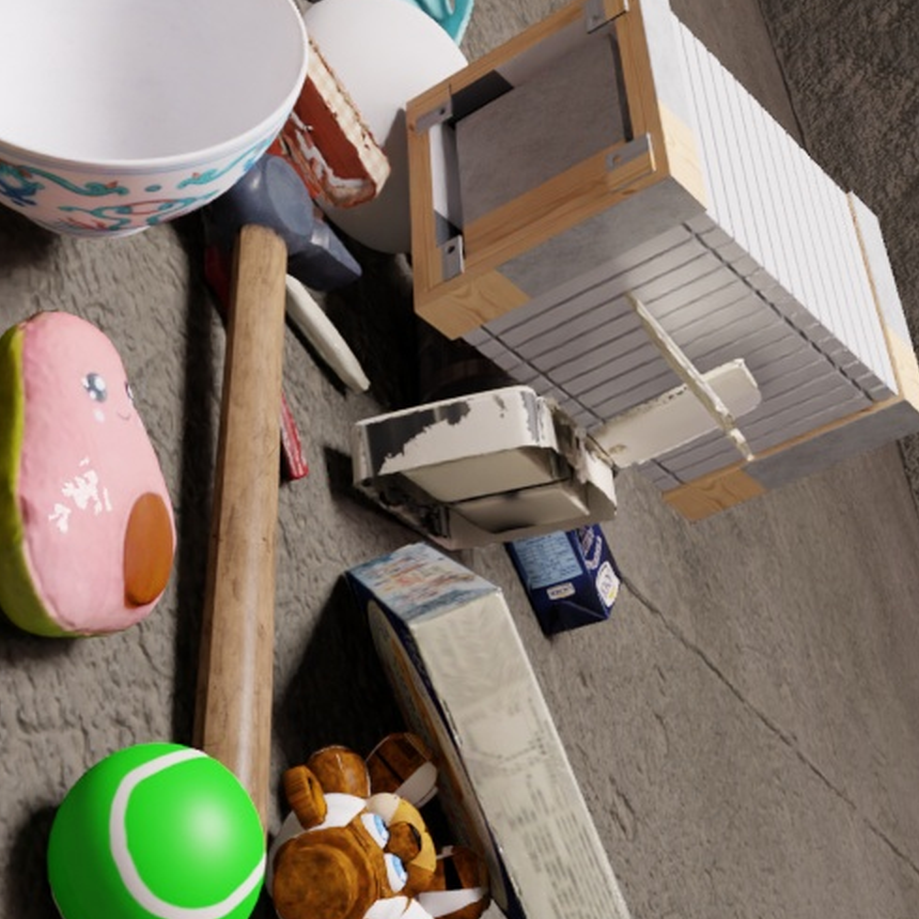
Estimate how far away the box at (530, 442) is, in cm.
83.3
